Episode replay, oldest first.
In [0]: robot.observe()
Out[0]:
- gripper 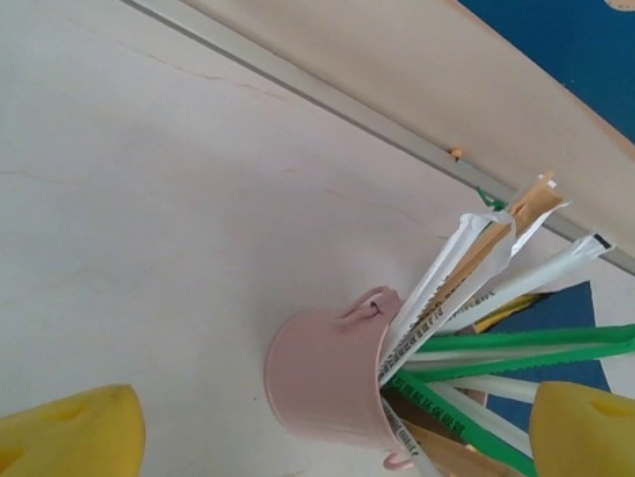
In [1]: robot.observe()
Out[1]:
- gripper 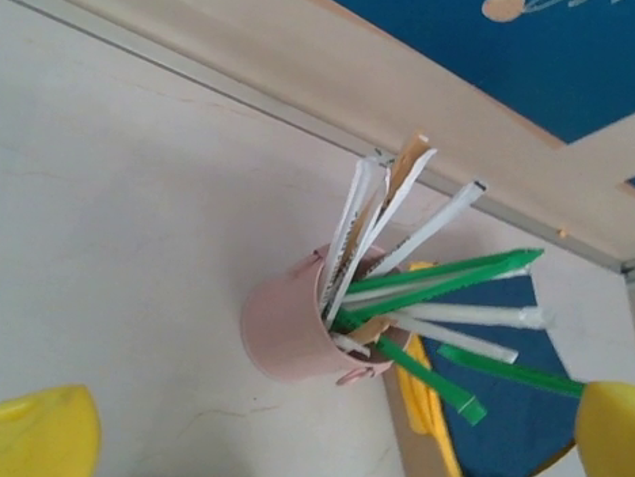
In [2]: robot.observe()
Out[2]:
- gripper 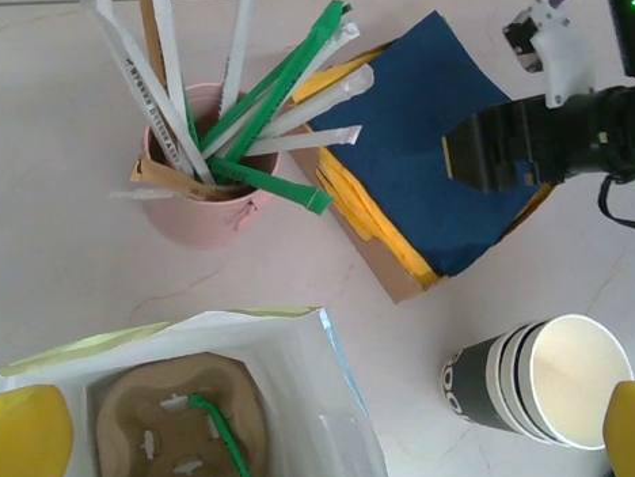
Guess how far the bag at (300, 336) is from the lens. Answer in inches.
~8.7 inches
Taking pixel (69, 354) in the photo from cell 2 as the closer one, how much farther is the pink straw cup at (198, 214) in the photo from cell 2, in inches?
~8.0 inches
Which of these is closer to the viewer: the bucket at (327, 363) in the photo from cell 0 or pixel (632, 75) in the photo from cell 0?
the bucket at (327, 363) in the photo from cell 0
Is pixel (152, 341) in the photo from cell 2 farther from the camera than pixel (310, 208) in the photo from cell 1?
no
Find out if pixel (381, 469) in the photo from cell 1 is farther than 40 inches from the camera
no
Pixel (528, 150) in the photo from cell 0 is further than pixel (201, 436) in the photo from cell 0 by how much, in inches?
~8.2 inches
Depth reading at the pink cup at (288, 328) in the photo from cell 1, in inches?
~15.8 inches
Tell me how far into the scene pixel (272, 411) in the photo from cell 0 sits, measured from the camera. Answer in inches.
~14.6 inches
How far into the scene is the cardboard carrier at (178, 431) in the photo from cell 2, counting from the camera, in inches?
~16.3 inches
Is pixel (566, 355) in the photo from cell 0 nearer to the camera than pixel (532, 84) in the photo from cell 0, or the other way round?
pixel (566, 355) in the photo from cell 0
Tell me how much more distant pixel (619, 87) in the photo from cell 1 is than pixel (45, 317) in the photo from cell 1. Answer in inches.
~6.2 inches
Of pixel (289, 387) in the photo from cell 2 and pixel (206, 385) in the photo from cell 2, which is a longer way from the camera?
pixel (206, 385) in the photo from cell 2
